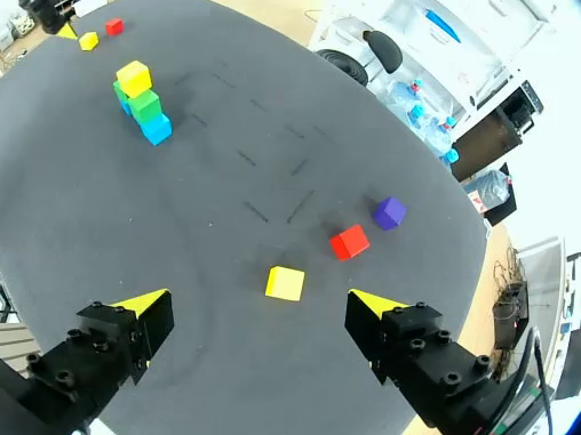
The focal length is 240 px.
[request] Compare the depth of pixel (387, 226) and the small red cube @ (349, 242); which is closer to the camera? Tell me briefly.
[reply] Should be the small red cube @ (349, 242).
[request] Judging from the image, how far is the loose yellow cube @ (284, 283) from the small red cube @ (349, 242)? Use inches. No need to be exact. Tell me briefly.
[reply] Around 3 inches.
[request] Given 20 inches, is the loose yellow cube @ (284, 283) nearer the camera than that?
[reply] yep
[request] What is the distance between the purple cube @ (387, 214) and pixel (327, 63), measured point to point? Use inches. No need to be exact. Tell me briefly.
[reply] Looks like 13 inches.
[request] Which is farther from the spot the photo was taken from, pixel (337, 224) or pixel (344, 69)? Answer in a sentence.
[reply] Pixel (344, 69) sits farther back.
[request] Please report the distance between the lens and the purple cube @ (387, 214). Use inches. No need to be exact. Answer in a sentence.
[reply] The camera is 12 inches from the purple cube @ (387, 214).
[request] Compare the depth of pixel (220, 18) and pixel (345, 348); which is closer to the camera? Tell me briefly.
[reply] Closer: pixel (345, 348)
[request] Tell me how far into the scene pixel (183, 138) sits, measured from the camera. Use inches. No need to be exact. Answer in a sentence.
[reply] Its depth is about 11 inches.
